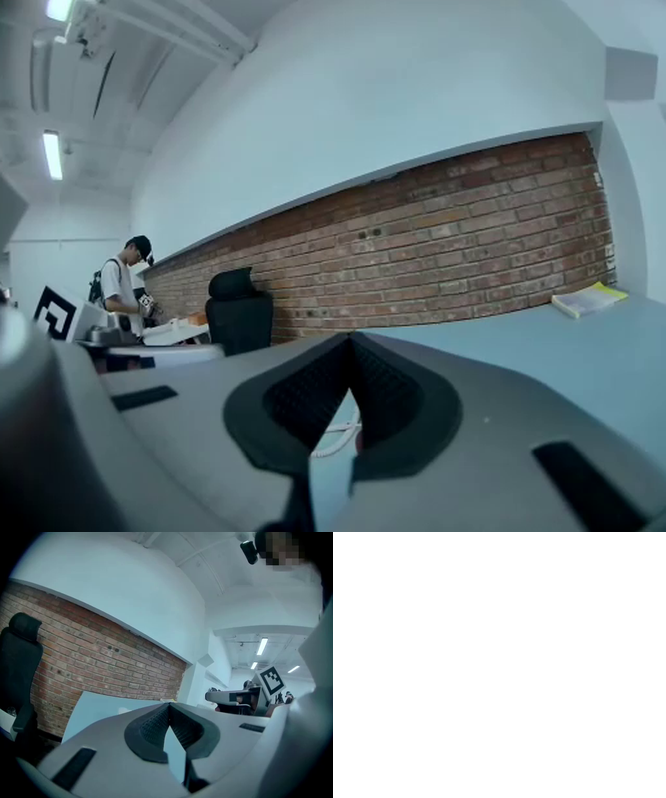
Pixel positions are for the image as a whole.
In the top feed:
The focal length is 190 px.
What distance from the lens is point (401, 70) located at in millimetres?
537

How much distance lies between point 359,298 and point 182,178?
1903 millimetres

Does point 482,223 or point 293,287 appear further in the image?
point 293,287

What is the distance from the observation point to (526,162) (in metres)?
0.49

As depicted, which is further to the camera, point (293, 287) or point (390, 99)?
point (293, 287)

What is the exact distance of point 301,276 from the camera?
1080 millimetres

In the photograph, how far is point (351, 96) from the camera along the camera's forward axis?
663 millimetres

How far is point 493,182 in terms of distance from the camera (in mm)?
574

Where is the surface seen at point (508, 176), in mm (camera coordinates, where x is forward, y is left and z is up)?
(539, -685, 335)

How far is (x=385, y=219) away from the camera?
2.674 ft

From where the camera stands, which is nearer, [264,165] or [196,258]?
[264,165]

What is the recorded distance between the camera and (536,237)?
20.66 inches

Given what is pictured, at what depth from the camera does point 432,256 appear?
74.3cm

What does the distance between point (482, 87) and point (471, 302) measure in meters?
0.85

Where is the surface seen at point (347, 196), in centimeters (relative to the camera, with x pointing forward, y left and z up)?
(88.1, -6.7, 33.0)

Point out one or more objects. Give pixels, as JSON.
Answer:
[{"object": "cord", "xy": [335, 446]}]

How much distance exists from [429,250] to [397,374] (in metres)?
0.78

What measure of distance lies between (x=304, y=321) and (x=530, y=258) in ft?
3.70
